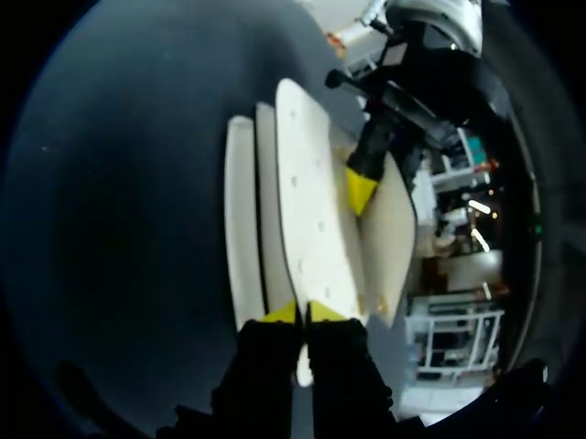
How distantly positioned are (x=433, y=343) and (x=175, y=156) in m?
3.98

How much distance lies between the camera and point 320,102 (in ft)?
0.87

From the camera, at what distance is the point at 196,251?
11.3 centimetres

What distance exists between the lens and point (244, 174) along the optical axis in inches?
5.59

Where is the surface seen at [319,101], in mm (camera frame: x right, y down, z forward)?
(27, -205, 266)

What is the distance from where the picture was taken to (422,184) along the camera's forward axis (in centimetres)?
140.4

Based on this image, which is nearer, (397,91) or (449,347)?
(397,91)

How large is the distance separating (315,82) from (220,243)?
1.032ft

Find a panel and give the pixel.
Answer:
(307, 230)

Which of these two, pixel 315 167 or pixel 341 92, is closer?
pixel 315 167

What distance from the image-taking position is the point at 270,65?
0.639ft

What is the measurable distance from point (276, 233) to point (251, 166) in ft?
0.19

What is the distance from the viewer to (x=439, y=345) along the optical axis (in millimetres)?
2365

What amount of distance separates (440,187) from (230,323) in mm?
3044

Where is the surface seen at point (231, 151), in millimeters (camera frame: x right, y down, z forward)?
(-56, -60, 137)

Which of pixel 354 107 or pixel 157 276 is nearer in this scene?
pixel 157 276

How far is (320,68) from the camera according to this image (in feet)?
1.01

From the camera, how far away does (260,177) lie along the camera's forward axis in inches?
5.94
